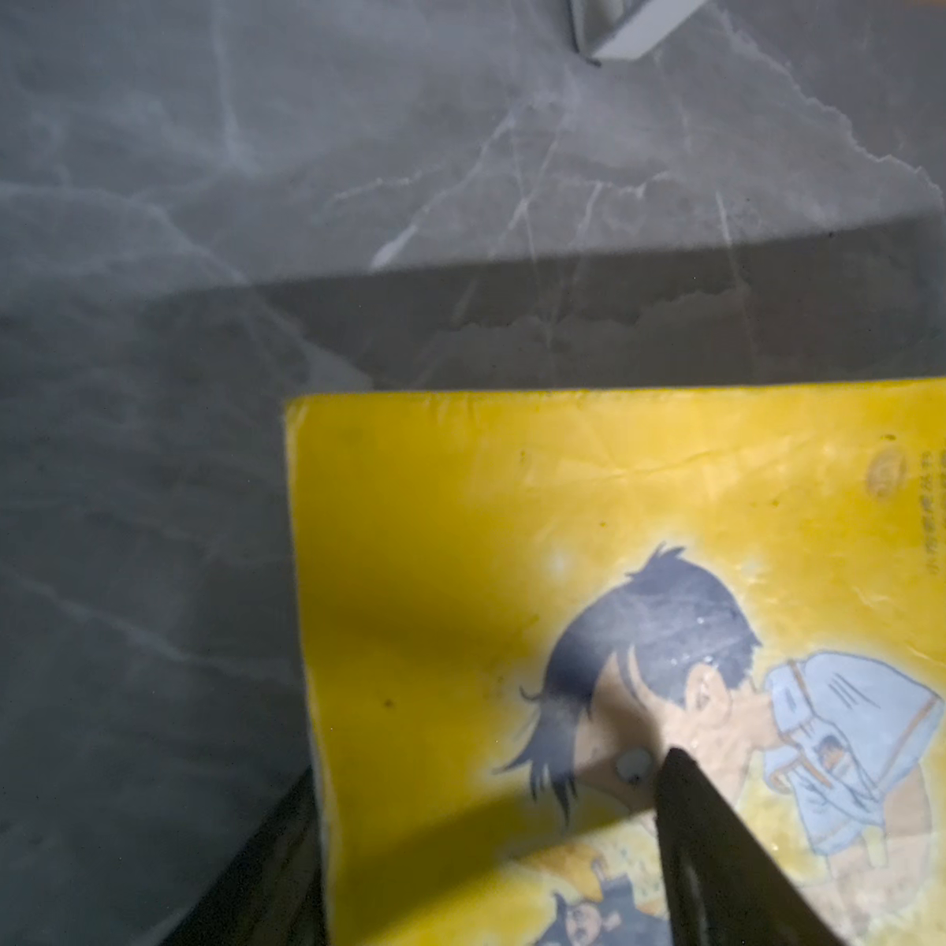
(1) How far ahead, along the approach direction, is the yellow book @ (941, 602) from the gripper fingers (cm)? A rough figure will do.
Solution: About 2 cm.
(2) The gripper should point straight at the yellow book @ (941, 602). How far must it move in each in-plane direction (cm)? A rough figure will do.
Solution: 9 cm right / 2 cm up.
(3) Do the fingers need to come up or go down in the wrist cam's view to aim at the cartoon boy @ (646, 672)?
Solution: Up.
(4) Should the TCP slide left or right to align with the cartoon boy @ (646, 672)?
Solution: Right.
